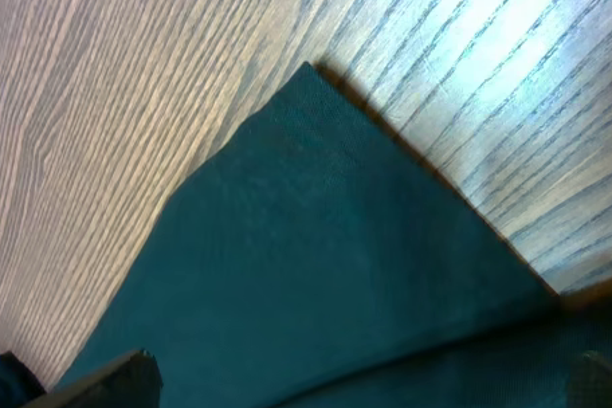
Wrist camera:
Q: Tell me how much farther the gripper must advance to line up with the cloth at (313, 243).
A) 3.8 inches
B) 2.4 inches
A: A)
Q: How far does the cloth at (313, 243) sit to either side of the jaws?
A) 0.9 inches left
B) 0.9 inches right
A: A)
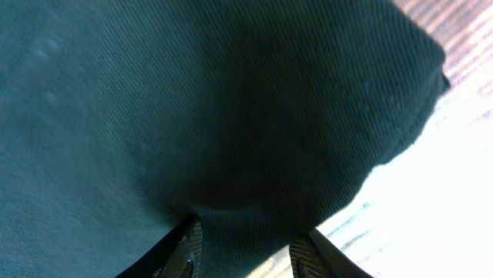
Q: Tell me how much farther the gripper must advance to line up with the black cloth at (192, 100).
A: 0.2 inches
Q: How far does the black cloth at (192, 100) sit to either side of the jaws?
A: 0.6 inches left
